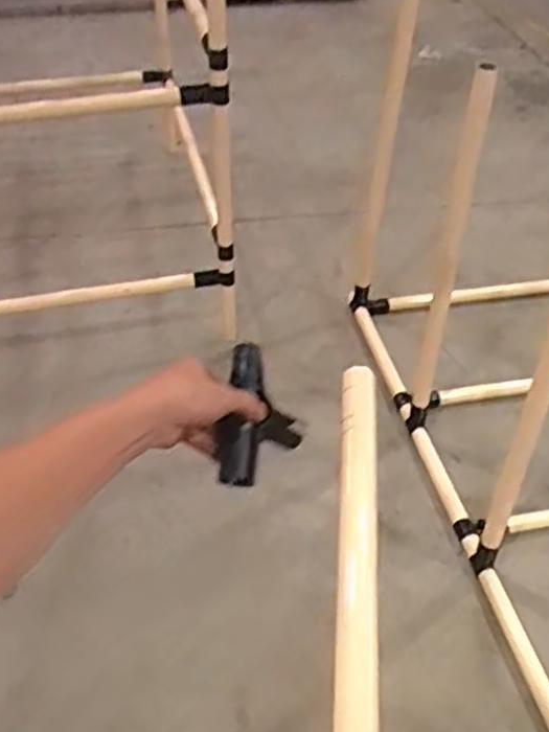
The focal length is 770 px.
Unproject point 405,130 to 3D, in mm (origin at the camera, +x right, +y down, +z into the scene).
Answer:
(355, -641, 2154)

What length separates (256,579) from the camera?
3.791 feet

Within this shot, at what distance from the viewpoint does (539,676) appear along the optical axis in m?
1.030

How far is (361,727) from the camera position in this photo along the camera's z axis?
1.461 ft

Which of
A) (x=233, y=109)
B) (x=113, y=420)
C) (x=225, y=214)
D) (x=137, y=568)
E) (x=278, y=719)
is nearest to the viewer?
(x=113, y=420)

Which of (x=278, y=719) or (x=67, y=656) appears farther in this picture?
(x=67, y=656)

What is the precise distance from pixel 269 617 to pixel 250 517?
0.183 meters

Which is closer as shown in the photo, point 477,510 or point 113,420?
point 113,420

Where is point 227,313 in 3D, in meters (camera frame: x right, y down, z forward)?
(-0.100, -0.109, 1.618)

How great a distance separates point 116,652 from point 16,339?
71.8 centimetres

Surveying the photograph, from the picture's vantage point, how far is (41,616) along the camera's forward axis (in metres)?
1.130

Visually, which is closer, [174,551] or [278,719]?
[278,719]

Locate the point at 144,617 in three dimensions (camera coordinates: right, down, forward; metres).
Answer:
(-0.197, 0.382, 1.132)

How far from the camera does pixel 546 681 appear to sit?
3.360 ft

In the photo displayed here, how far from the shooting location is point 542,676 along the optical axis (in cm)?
103.0

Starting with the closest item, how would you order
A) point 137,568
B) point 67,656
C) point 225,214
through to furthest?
1. point 67,656
2. point 137,568
3. point 225,214

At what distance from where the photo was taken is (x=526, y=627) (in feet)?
3.552

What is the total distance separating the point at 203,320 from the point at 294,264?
315 mm

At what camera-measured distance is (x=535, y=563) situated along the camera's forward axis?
1.155 m

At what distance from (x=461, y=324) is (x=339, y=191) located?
0.695 metres

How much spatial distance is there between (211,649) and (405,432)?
53.7 cm

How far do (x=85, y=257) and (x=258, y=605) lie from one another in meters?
0.965

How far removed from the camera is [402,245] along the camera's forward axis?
185.7 cm
